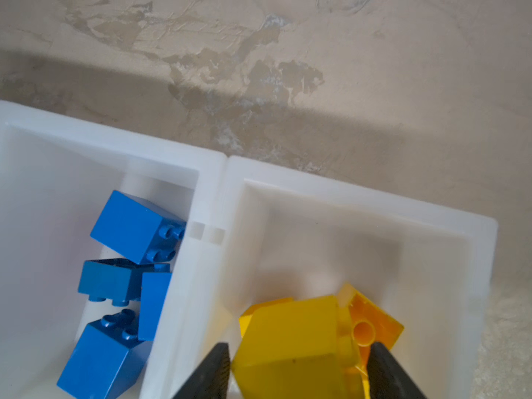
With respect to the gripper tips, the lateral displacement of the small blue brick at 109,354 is 5 inches to the left.
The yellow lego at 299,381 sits 3 inches from the camera.
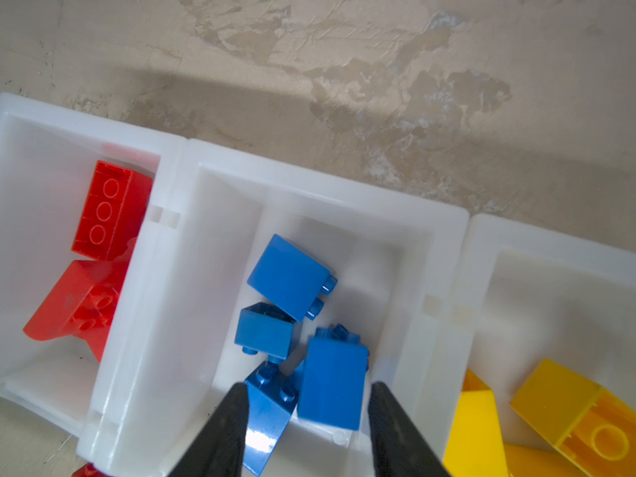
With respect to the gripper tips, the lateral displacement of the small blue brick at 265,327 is 1 inch to the left.
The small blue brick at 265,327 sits 6 inches from the camera.
